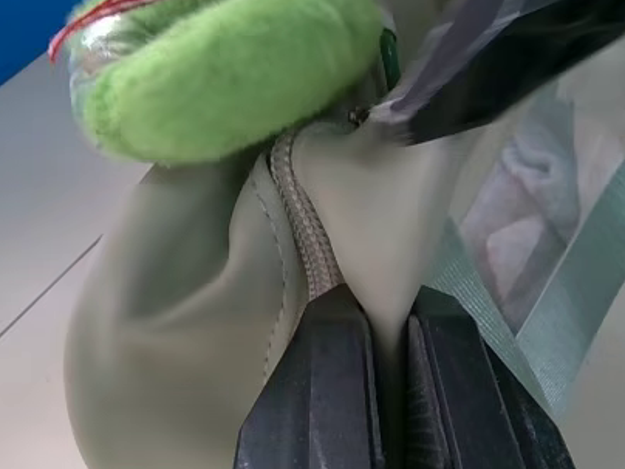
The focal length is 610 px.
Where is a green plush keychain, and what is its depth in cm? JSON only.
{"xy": [192, 76], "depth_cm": 8.5}
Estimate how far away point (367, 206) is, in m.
0.089
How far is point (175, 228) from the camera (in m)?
0.099
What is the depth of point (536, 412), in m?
0.067
